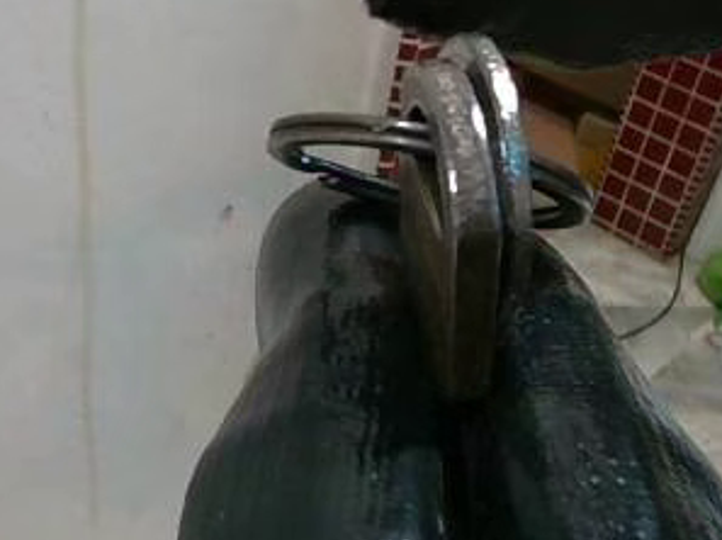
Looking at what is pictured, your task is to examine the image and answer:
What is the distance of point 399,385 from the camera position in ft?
0.22

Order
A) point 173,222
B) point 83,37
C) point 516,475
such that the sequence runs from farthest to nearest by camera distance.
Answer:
point 173,222
point 83,37
point 516,475

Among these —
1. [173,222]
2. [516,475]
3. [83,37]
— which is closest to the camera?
[516,475]

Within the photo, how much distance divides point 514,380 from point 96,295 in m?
0.70

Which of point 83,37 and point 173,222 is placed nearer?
point 83,37

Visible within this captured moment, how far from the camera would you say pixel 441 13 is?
87 millimetres

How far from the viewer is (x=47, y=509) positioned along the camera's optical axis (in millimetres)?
820

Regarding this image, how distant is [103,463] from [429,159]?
81.7 centimetres

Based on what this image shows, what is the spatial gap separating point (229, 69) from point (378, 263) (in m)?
0.67

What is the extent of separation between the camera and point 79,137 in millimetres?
643

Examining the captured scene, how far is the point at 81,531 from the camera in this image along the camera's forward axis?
2.851ft

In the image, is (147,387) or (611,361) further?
(147,387)

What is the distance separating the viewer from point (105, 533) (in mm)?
899

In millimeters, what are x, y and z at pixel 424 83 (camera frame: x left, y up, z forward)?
(-5, 16, 83)

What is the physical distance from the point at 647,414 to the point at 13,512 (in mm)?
803

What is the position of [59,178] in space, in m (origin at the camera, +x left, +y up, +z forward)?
(0.201, 0.060, 0.649)

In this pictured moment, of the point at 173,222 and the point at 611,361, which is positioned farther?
the point at 173,222

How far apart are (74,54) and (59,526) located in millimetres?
431

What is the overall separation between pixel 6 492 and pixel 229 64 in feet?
1.23

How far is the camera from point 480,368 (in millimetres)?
69

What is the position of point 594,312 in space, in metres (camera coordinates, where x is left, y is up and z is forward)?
(-0.019, -0.003, 0.079)

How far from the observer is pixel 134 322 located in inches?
30.77

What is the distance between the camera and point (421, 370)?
0.227ft
